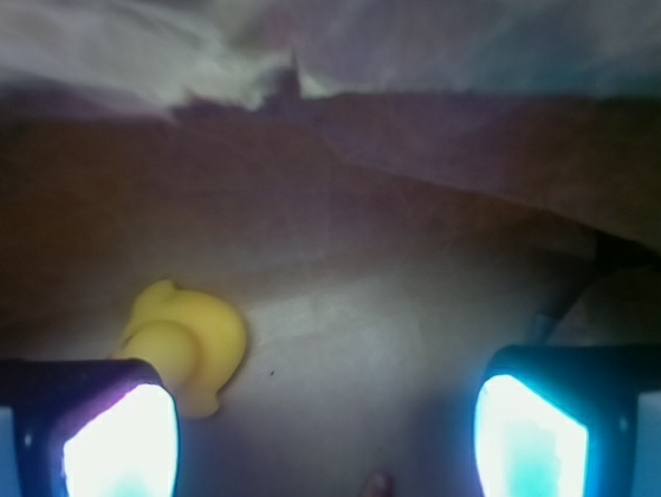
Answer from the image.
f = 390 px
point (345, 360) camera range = 0.11 m
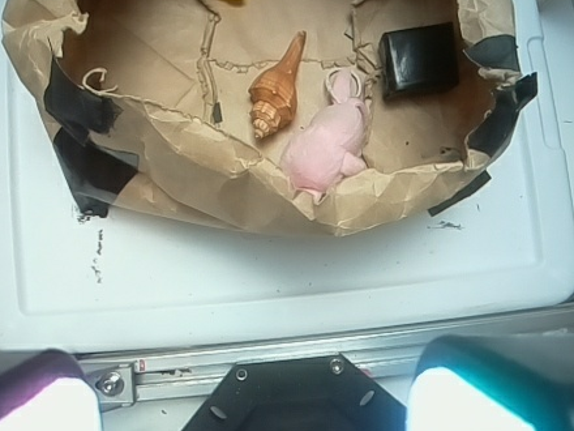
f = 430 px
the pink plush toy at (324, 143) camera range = 0.26 m
